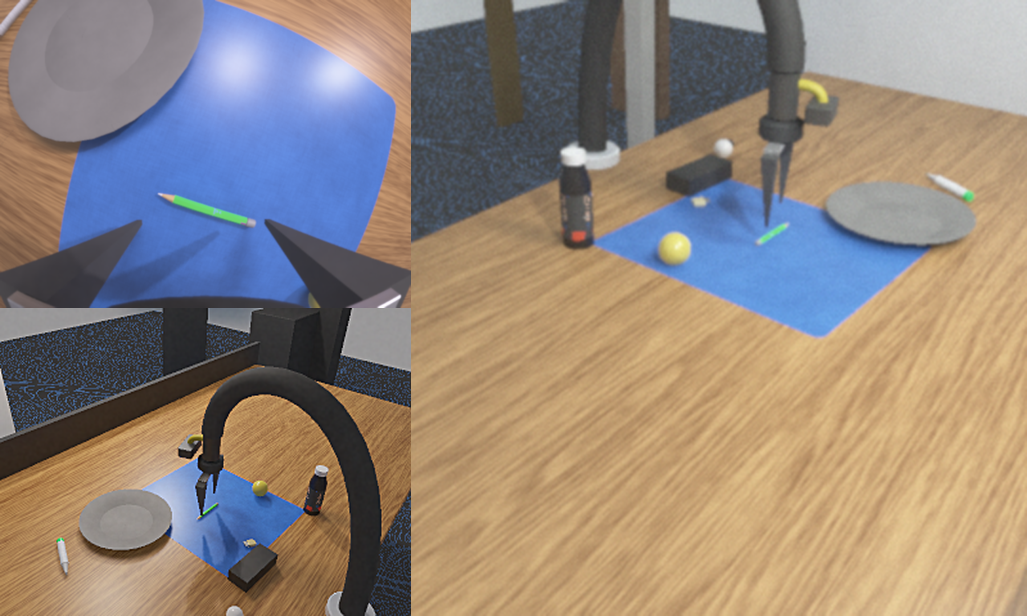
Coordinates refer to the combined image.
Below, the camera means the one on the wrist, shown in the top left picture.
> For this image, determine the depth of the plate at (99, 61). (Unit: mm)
roughly 163 mm
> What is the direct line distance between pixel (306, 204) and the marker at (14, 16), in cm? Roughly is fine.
roughly 42 cm
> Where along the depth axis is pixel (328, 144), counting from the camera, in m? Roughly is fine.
roughly 0.18 m
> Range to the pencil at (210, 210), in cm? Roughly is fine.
roughly 17 cm
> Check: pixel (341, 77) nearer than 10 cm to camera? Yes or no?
no
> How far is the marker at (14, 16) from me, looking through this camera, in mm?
roughly 151 mm
